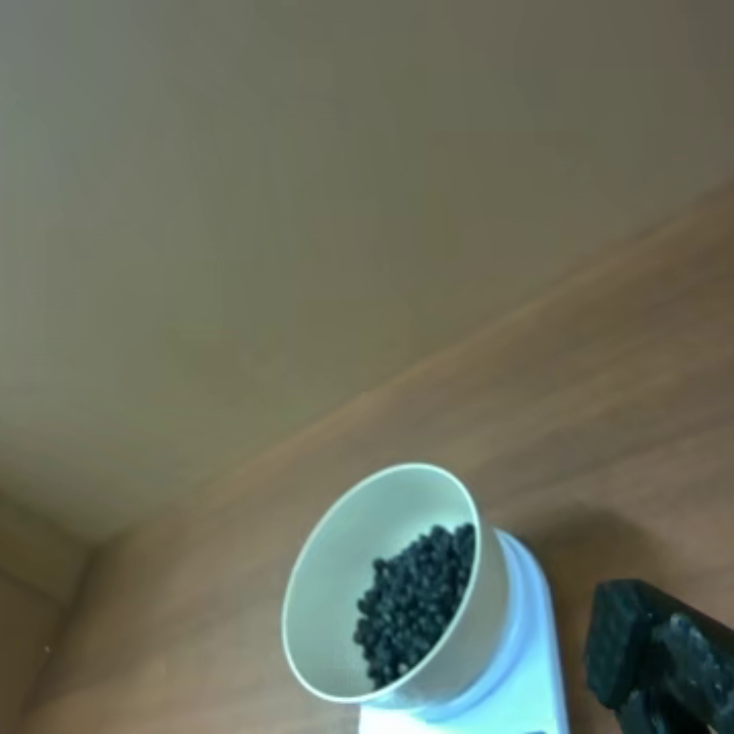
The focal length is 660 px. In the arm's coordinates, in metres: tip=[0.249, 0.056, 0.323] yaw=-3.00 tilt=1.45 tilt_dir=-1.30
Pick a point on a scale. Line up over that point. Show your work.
Scale: pixel (510, 702)
Where the gripper would land: right of the picture
Error right in the picture ≈ -0.126 m
Error up in the picture ≈ 0.153 m
Picture right, in the arm's axes = (cos(yaw), sin(yaw)) = (cos(-3.00), sin(-3.00)) = (-0.990, -0.141)
Picture up, in the arm's axes = (-sin(yaw), cos(yaw)) = (0.141, -0.990)
Move = error right × picture right + error up × picture up = -0.126 × (-0.990, -0.141) + 0.153 × (0.141, -0.990) = (0.146, -0.134) m
Goal = tip + move = (0.249, 0.056) + (0.146, -0.134) = (0.395, -0.078) m
Length of the move = √(0.146² + (-0.134)²) = 0.198 m
Lined up to begin with (within 0.02 m)? 0.198 ≥ 0.02, so no
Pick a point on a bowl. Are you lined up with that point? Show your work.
Bowl: pixel (410, 498)
Where the gripper would land: right of the picture
Error right in the picture ≈ -0.136 m
Error up in the picture ≈ 0.293 m
Picture right, in the arm's axes = (cos(yaw), sin(yaw)) = (cos(-3.00), sin(-3.00)) = (-0.990, -0.141)
Picture up, in the arm's axes = (-sin(yaw), cos(yaw)) = (0.141, -0.990)
Move = error right × picture right + error up × picture up = -0.136 × (-0.990, -0.141) + 0.293 × (0.141, -0.990) = (0.176, -0.271) m
Goal = tip + move = (0.249, 0.056) + (0.176, -0.271) = (0.425, -0.215) m
Length of the move = √(0.176² + (-0.271)²) = 0.323 m
Lined up (within 0.02 m)? 0.323 ≥ 0.02, so no
